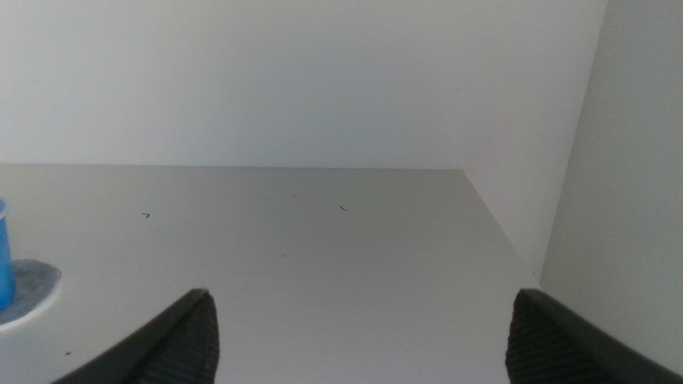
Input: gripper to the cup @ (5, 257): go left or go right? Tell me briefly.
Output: Relative to the end effector, the cup @ (5, 257) falls on the left.
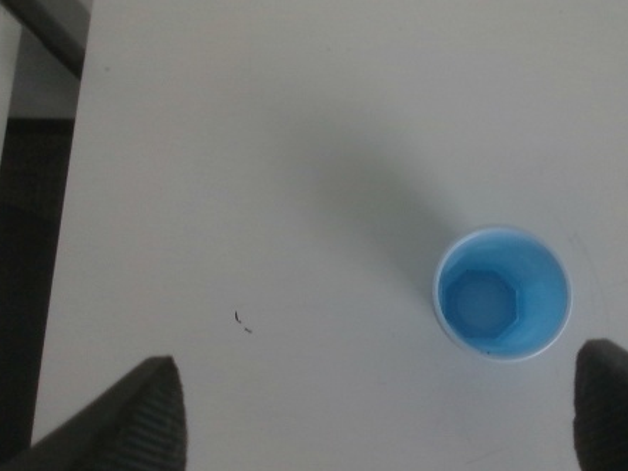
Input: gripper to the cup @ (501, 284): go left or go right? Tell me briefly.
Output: Relative to the end effector, the cup @ (501, 284) falls on the right.
